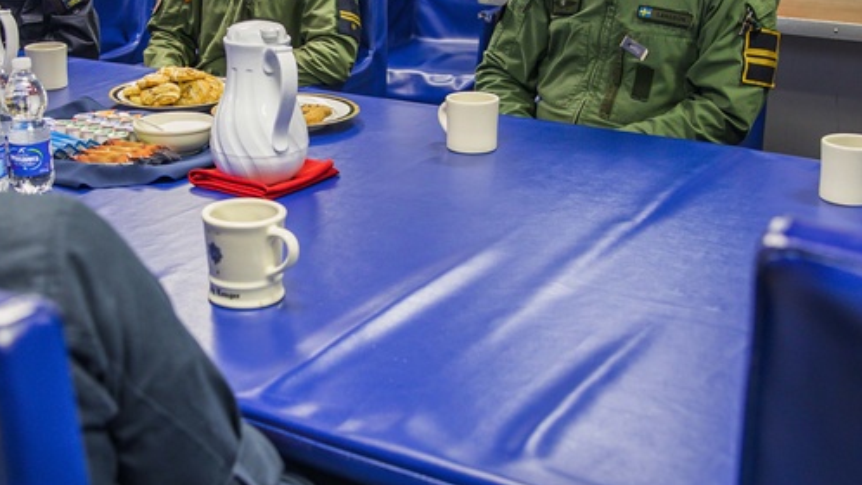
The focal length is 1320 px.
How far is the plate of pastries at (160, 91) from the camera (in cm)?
238.7
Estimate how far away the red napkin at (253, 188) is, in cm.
193.8
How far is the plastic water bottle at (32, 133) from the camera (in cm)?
189.3
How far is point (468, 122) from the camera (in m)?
2.160
